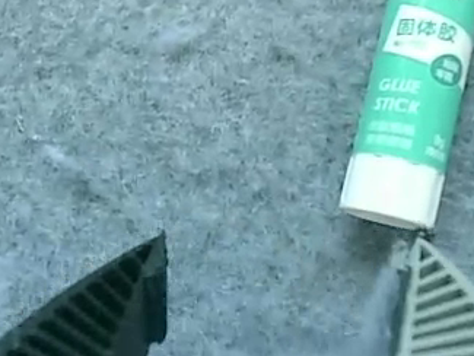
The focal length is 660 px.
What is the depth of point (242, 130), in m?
0.16
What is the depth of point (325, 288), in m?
0.15
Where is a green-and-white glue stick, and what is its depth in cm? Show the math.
Pixel: (395, 174)
Opposite edges: (382, 27), (472, 47)
Apparent size = √((472 - 382)² + (47 - 27)²) = 92 px
True size ≈ 1.9 cm
Distance from the camera = focal length · true size / apparent size = 660 · 1.9 / 92 = 13.6 cm
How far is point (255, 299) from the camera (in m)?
0.15
